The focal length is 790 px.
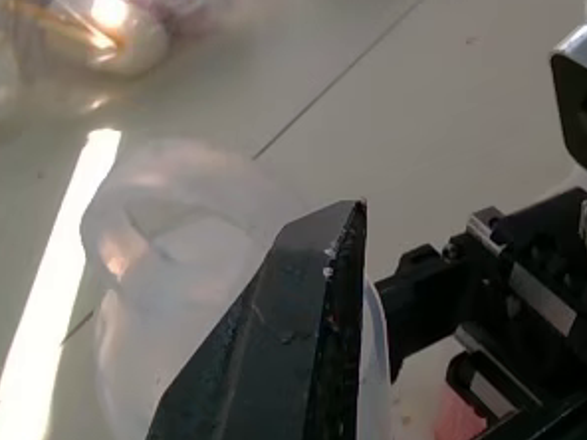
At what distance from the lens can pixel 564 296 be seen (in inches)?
6.71

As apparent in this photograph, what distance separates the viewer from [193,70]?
0.565m

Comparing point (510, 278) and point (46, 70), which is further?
point (46, 70)

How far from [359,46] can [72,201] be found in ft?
0.783

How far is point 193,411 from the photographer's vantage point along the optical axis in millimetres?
68

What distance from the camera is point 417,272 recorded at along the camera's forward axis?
0.184 meters

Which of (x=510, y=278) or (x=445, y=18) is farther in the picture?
(x=445, y=18)

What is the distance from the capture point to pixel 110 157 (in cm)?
49.8

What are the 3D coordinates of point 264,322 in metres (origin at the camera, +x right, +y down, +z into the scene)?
(-0.003, 0.009, 0.073)

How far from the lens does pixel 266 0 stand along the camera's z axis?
635mm

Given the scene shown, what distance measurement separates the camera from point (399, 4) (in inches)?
24.62

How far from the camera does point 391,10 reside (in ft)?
2.035

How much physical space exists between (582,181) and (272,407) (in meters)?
0.141

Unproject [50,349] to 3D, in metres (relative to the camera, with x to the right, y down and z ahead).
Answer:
(-0.115, 0.061, 0.397)

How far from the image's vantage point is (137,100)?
21.27 inches

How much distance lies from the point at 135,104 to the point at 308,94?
115 mm

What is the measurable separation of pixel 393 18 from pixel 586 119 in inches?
18.43

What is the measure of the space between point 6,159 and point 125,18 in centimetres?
12.0

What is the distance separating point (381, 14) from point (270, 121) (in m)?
0.163

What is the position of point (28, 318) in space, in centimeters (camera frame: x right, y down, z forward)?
(-13.0, 4.7, 41.2)
